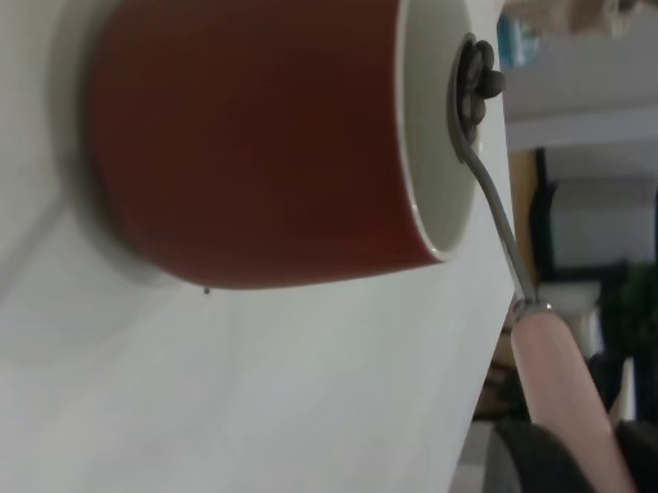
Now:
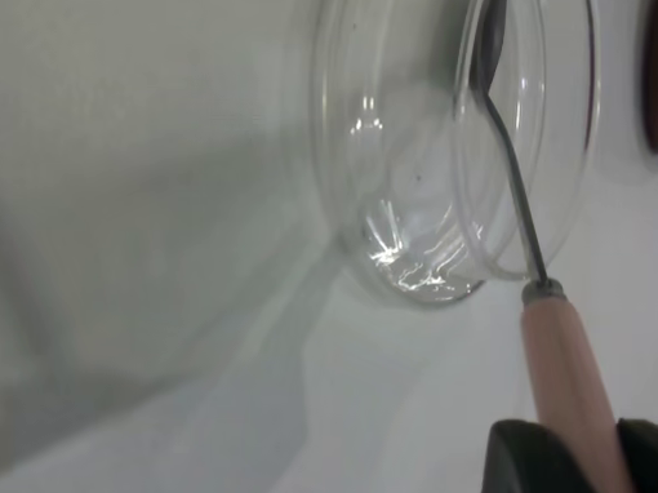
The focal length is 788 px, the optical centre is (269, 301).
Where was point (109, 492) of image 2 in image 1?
out of view
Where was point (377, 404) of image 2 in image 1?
out of view
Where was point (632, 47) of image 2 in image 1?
[55, 155]
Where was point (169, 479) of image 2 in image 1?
out of view
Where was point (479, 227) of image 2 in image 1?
out of view
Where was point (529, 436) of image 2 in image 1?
on the gripper
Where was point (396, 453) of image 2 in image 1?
out of view
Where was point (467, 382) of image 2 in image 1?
out of view
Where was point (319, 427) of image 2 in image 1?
out of view
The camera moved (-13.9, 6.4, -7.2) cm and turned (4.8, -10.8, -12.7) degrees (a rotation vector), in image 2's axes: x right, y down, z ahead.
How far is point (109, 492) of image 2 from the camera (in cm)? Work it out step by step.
Same point in image 1: out of view, so can't triangulate
Depth ≈ 13.1 cm
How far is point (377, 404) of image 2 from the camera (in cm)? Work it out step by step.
Same point in image 1: out of view, so can't triangulate
Depth ≈ 19.5 cm
